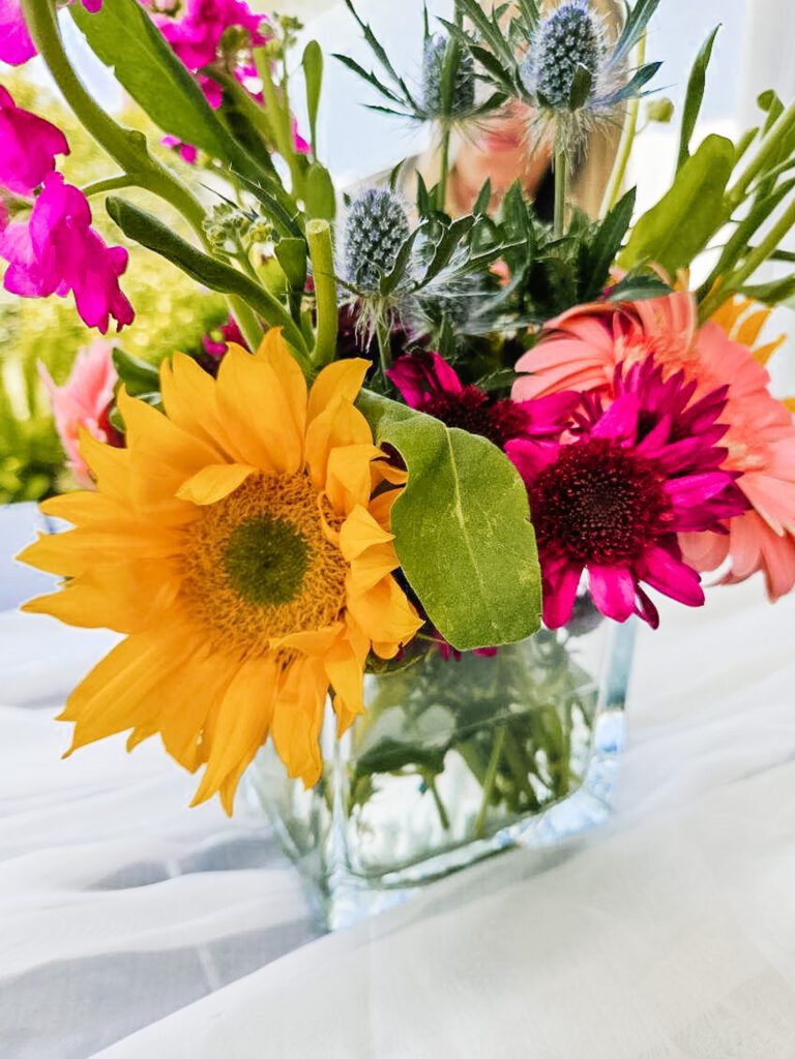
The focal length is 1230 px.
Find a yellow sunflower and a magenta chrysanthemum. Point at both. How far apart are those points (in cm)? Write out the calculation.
Yellow sunflower: pixel (232, 564), depth ≈ 34.1 cm
Magenta chrysanthemum: pixel (629, 495), depth ≈ 31.5 cm
Gap across the image ≈ 10.7 cm
Depth gap = 34.1 - 31.5 = 2.6 cm
Total distance = sqrt(gap across the image^2 + depth gap^2) = sqrt(10.7^2 + 2.6^2) = 11.0 cm
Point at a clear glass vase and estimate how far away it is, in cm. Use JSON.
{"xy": [457, 766], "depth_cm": 41.7}
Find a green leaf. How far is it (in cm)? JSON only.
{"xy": [460, 530], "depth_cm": 29.0}
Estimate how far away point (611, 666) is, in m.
0.45
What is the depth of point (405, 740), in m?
0.40
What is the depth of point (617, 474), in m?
0.32
